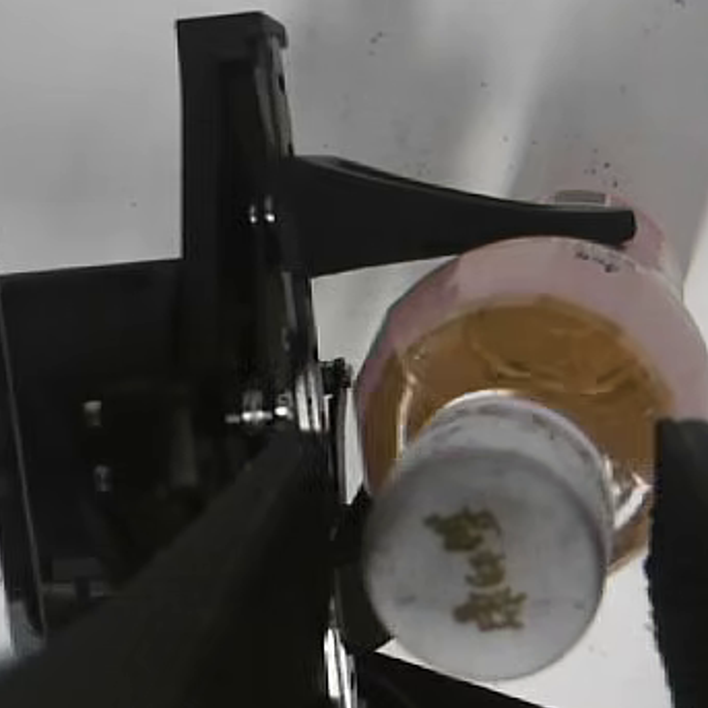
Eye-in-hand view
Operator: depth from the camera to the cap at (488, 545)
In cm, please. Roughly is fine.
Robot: I'd estimate 12 cm.
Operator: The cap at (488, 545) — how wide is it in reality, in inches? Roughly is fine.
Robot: I'd say 1 in.
